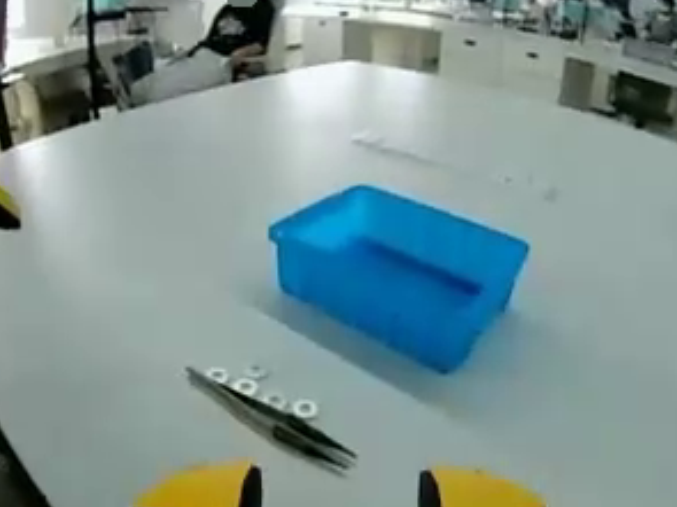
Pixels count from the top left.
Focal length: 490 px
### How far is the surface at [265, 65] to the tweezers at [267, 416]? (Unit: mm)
2374 mm

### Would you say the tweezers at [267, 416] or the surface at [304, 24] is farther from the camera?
The surface at [304, 24]

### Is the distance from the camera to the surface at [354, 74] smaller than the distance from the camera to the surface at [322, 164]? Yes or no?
No

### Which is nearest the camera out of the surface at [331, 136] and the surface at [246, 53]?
The surface at [331, 136]

